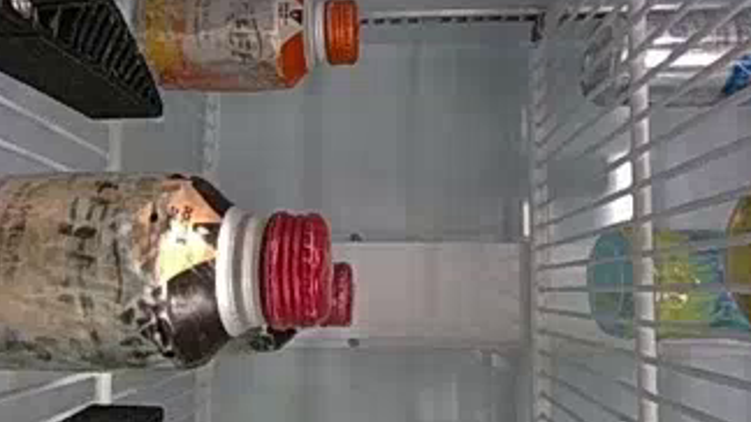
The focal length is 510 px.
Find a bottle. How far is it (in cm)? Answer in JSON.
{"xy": [103, 272], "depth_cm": 14.0}
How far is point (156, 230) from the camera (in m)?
0.143
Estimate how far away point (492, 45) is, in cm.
44.5
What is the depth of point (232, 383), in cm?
45.2
